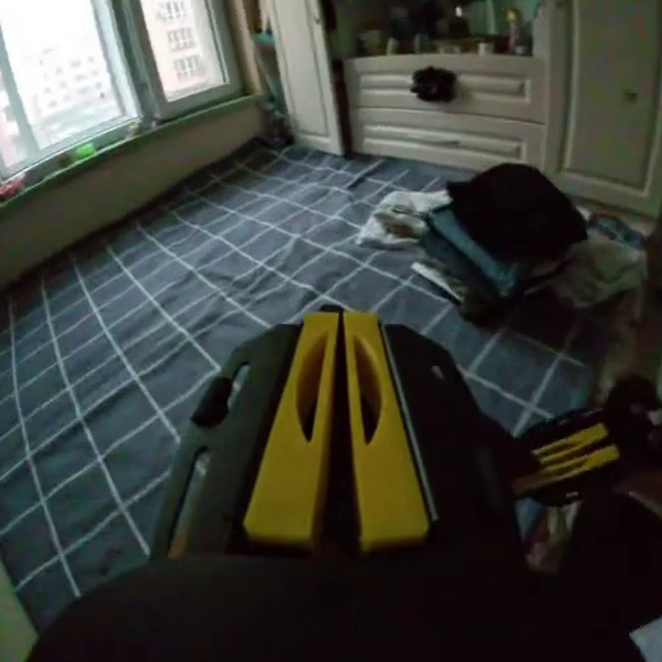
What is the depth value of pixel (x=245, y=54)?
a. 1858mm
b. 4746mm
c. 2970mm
a. 1858mm
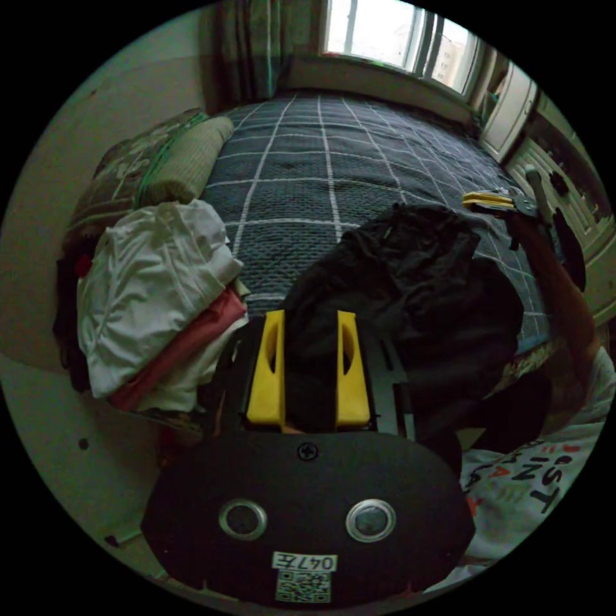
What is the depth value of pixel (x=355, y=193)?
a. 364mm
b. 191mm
a. 364mm
